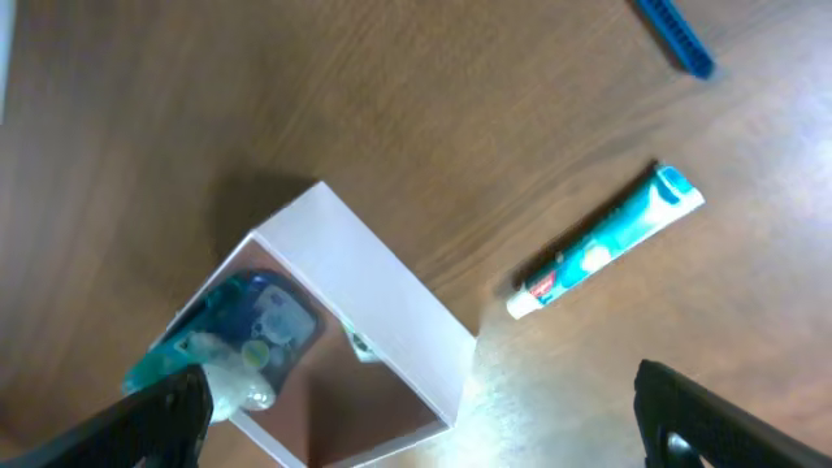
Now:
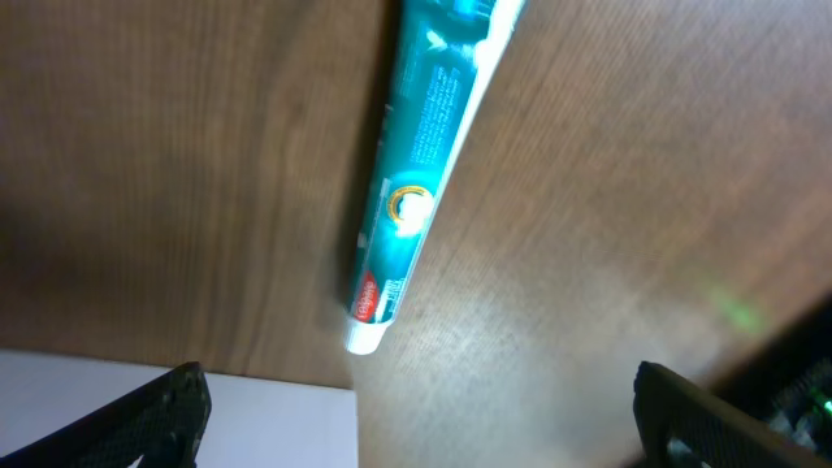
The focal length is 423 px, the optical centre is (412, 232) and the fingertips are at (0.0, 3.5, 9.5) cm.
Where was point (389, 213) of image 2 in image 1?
[584, 253]
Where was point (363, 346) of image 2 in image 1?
[516, 310]
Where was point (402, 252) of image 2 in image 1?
[573, 277]
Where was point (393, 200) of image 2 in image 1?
[590, 248]
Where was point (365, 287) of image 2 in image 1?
[547, 281]
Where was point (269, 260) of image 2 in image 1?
[502, 242]
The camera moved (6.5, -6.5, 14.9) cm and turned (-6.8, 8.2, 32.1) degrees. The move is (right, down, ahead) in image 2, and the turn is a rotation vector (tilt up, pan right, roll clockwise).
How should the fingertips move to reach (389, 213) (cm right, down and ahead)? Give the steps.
Same point in image 1: (584, 253)
Lens distortion: small
Without the rotation = (584, 253) rotated by (6.8, -8.2, -32.1) degrees = (494, 130)
Shift in x = 494 - 389 = 105 px
Pixels from centre = 494 - 412 = 82 px
Depth = (focal length * move right - pixels from centre * move ahead) / shift = (423 * 6.5 - 82 * 14.9) / 105 = (2749.5 - 1221.8) / 105 = 1527.7 / 105 = 14.5 cm
Right of the camera = (x - centre x) * depth / focal length = (389 - 412) * 14.5 / 423 = -0.8 cm
Down from the camera = (y - centre y) * depth / focal length = (213 - 232) * 14.5 / 423 = -0.7 cm
Offset = (right, down, depth) - fingertips = (-0.8, -0.7, 14.5) - (0.0, 3.5, 9.5) = (-0.8, -4.2, 5.0) cm
Would closing now pinch that exact spot? no
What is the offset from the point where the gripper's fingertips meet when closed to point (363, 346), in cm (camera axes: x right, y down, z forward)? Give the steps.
Same point in image 1: (516, 310)
Lens distortion: small
Without the rotation = (516, 310) rotated by (6.8, -8.2, -32.1) degrees = (467, 212)
Shift in y = 212 - 346 = -134 px
Pixels from centre = 212 - 232 = -20 px
Depth = (focal length * move down - pixels from centre * move ahead) / shift = (423 * (-6.5) - (-20) * 14.9) / (-134) = (-2749.5 - (-298)) / (-134) = -2451.5 / (-134) = 18.3 cm
Right of the camera = (x - centre x) * depth / focal length = (363 - 412) * 18.3 / 423 = -2.1 cm
Down from the camera = (y - centre y) * depth / focal length = (346 - 232) * 18.3 / 423 = 4.9 cm
Offset = (right, down, depth) - fingertips = (-2.1, 4.9, 18.3) - (0.0, 3.5, 9.5) = (-2.1, 1.4, 8.8) cm
Would closing now pinch that exact spot? no
